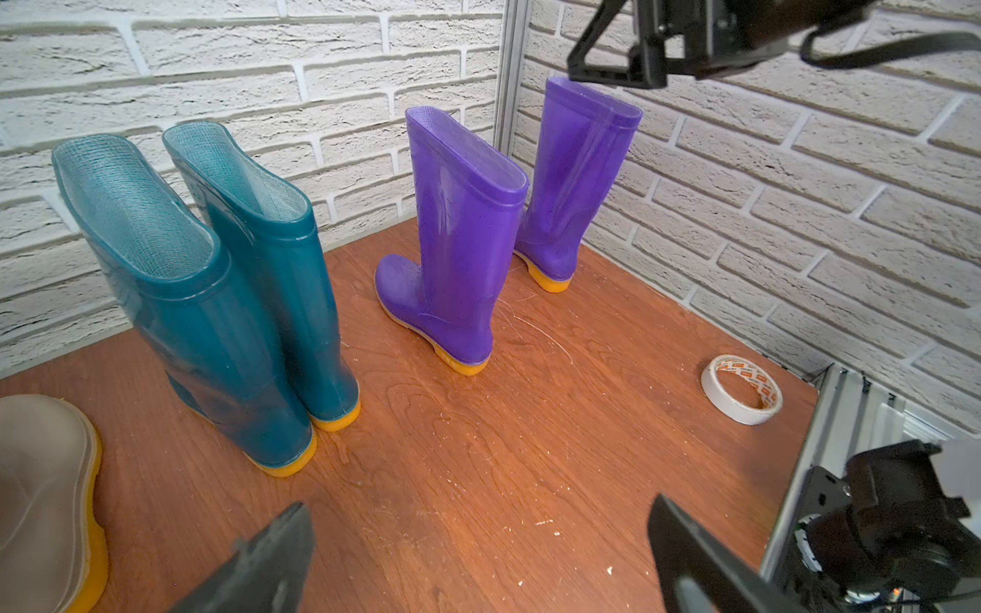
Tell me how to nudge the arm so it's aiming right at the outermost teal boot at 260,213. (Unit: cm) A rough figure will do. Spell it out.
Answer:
Left: fourteen centimetres, up: four centimetres
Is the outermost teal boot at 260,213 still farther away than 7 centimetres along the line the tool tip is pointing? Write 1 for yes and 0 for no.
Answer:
1
